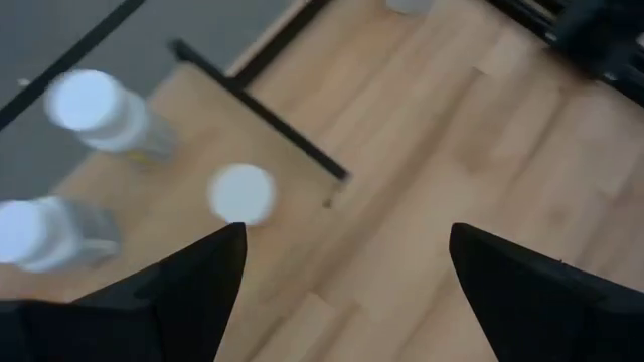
Which side of the white cap at (x=243, y=185), left or right in the camera view, faces away from the small white bottle at (x=58, y=232)? Return JSON. -> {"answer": "right"}
Would pushing the white cap at (x=243, y=185) to the right, as seen from the camera, move it toward the small white bottle at (x=58, y=232)? Return JSON. -> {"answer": "no"}
